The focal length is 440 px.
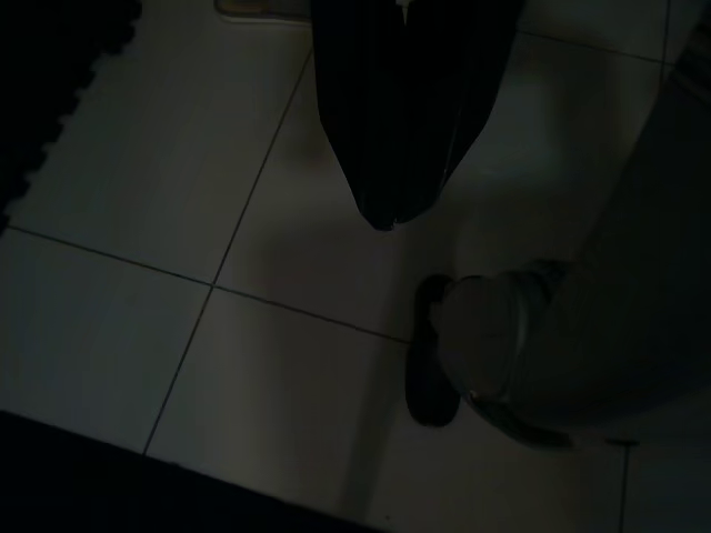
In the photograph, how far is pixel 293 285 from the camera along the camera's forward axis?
629 millimetres

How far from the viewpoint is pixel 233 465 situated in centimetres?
55.7

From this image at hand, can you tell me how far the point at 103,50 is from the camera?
79.4 cm

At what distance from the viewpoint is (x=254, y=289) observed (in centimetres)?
62.9

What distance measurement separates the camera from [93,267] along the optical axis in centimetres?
64.8

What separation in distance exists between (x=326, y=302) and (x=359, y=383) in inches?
4.73

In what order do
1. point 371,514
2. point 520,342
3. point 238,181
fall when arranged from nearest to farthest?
point 520,342
point 371,514
point 238,181

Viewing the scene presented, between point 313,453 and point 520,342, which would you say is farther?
point 313,453

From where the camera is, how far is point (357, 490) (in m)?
0.548

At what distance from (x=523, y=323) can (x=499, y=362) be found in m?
0.032

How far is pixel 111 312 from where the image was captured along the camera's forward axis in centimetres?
62.5

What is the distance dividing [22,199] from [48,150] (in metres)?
0.093

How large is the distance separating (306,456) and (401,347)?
0.614 ft

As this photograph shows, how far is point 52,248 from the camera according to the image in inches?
26.04

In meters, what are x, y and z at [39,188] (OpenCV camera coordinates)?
(-0.506, -0.138, 0.702)

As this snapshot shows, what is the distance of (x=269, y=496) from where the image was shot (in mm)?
545

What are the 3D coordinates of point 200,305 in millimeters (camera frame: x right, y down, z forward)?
(-220, 45, 624)

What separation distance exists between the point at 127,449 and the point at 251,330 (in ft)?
0.706

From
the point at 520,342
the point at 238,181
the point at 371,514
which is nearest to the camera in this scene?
the point at 520,342

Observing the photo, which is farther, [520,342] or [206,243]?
[206,243]

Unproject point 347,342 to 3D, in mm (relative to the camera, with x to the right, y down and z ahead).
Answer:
(-12, 93, 604)

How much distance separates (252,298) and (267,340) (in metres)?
0.065
